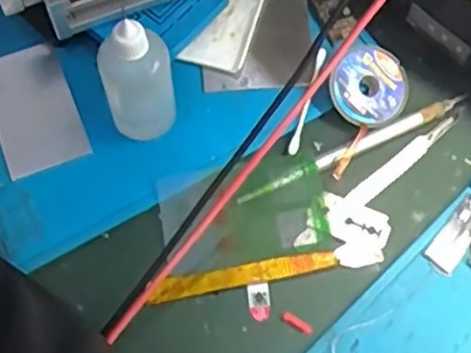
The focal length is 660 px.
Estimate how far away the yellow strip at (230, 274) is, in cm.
32.7
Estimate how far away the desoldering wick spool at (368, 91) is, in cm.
36.6
